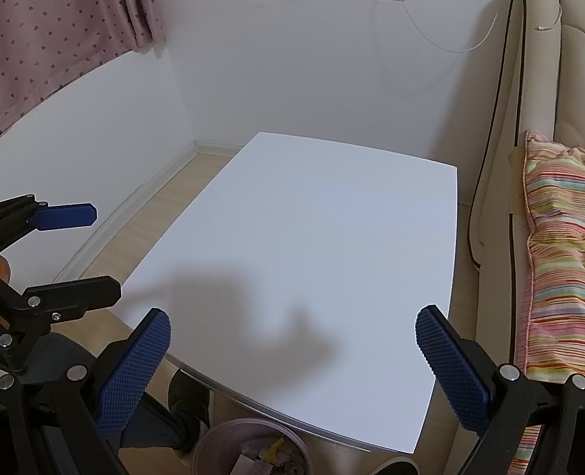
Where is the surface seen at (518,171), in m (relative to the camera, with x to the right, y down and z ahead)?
(0.483, -0.136, 0.482)

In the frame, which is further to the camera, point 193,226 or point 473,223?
point 473,223

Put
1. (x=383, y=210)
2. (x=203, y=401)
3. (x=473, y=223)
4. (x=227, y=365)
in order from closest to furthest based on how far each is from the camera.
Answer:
(x=227, y=365), (x=383, y=210), (x=203, y=401), (x=473, y=223)

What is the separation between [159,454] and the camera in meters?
0.54

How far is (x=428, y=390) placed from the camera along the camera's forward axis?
20.9cm

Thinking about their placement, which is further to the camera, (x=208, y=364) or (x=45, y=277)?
(x=45, y=277)

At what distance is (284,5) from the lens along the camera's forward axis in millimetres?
742

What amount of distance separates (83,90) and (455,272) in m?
1.43

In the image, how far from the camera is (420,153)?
953 millimetres

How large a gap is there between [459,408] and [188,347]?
25.0 cm

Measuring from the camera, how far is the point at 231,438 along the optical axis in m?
0.49

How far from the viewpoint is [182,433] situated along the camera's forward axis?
47.2cm

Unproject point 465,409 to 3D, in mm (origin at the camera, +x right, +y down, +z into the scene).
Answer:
(50, 51, 65)

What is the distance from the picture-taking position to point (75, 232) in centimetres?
92.4

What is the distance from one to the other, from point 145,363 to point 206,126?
1379mm

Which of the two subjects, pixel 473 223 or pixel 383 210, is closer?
pixel 383 210

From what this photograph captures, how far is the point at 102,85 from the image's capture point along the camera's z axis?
2.781 ft

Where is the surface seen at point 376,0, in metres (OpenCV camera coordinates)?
(0.246, -0.688, 0.629)

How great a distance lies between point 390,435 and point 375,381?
0.167ft

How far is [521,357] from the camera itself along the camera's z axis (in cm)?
30.5

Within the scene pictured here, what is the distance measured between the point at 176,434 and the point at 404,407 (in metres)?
0.45

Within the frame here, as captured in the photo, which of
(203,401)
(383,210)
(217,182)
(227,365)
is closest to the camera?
(227,365)

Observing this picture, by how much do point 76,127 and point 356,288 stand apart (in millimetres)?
1101
